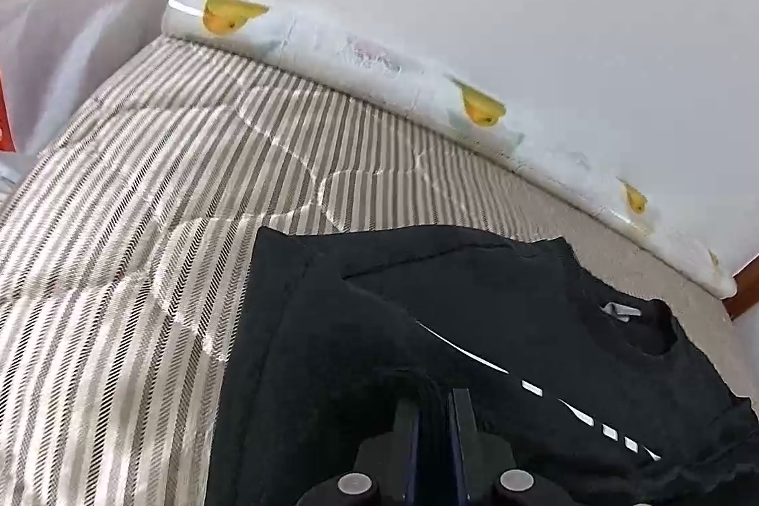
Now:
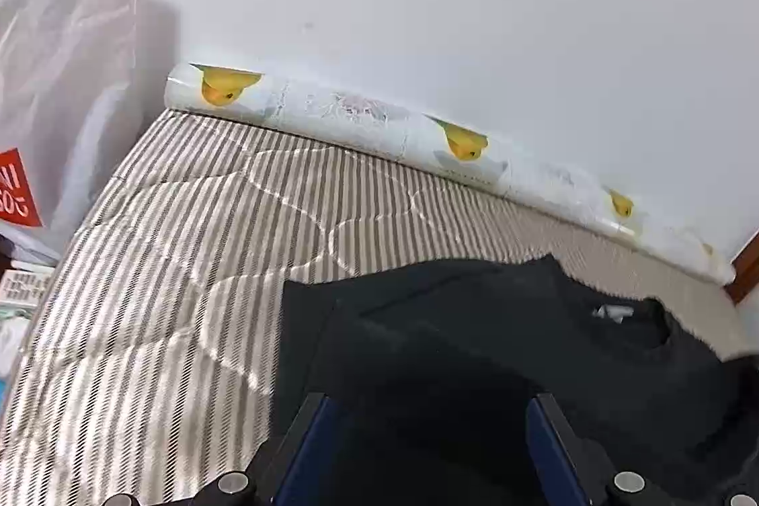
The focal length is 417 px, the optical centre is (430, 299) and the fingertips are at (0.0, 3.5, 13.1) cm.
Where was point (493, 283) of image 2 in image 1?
[497, 260]
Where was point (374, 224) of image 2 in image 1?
[372, 178]
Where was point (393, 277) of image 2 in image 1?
[386, 239]
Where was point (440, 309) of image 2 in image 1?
[434, 282]
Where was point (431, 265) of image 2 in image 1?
[431, 231]
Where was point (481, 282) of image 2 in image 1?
[484, 258]
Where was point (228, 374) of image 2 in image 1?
[180, 332]
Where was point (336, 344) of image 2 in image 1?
[309, 308]
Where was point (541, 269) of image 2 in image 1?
[552, 252]
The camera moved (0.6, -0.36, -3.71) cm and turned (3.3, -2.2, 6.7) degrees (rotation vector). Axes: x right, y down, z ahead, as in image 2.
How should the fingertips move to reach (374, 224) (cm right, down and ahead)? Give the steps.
Match in image 1: (372, 178)
Lens distortion: too large to triangulate
Depth by eye ≈ 31.3 cm
Right of the camera = (x − centre x) × depth ÷ focal length = (374 − 430) × 31.3 ÷ 417 = -4.2 cm
Down from the camera = (y − centre y) × depth ÷ focal length = (224 − 299) × 31.3 ÷ 417 = -5.6 cm
From the fingertips = (right, down, depth) − fingertips = (-4.2, -5.6, 31.3) − (0.0, 3.5, 13.1) = (-4.2, -9.1, 18.2) cm
Between the fingers? no
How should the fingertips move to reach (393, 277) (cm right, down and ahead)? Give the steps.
Match in image 1: (386, 239)
Lens distortion: small
With the camera's turn undone = (386, 239) rotated by (-3.3, 2.2, -6.7) degrees = (397, 268)
Shift in y = 268 − 277 = -9 px, too small to triangulate
Depth by eye ≈ 26.0 cm
Right of the camera = (x − centre x) × depth ÷ focal length = (393 − 430) × 26.0 ÷ 417 = -2.3 cm
Down from the camera = (y − centre y) × depth ÷ focal length = (277 − 299) × 26.0 ÷ 417 = -1.4 cm
From the fingertips = (right, down, depth) − fingertips = (-2.3, -1.4, 26.0) − (0.0, 3.5, 13.1) = (-2.3, -4.9, 12.9) cm
Between the fingers? no
